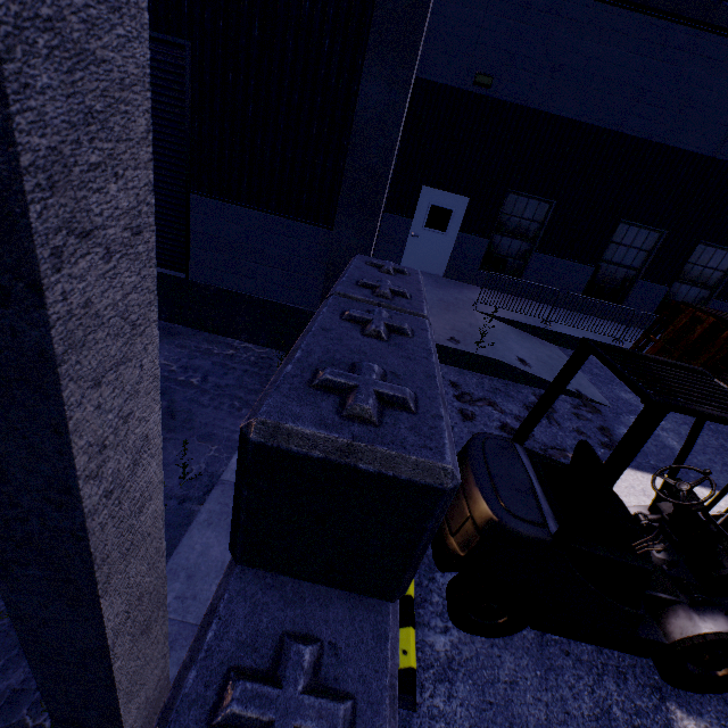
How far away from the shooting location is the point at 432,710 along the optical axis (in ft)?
7.70

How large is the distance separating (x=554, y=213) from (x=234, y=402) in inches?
423

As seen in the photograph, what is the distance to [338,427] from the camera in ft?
5.32

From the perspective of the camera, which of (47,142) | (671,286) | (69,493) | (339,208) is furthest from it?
(671,286)

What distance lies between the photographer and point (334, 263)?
6207 mm

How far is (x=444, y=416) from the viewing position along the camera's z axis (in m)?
1.91

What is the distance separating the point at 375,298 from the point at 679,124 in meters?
12.0

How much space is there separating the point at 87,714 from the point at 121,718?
0.39ft

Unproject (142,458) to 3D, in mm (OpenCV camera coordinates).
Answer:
(-527, 226, 868)

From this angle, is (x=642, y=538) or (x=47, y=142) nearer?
(x=47, y=142)

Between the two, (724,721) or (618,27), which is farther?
(618,27)

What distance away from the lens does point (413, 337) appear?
2.77 m

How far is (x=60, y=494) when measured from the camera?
69 centimetres

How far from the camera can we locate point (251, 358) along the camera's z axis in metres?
7.39

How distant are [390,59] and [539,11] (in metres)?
7.44

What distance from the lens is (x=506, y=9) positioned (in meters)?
9.12

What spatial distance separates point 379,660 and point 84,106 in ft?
7.30

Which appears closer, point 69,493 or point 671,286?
point 69,493

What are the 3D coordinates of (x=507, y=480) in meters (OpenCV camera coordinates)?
(1.05, 0.85, 2.66)

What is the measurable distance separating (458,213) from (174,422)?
10085 millimetres

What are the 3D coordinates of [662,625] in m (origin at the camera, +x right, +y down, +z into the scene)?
(2.22, 1.94, 2.71)

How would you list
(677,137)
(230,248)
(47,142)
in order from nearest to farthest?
(47,142) → (230,248) → (677,137)

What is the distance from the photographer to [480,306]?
10.0 m
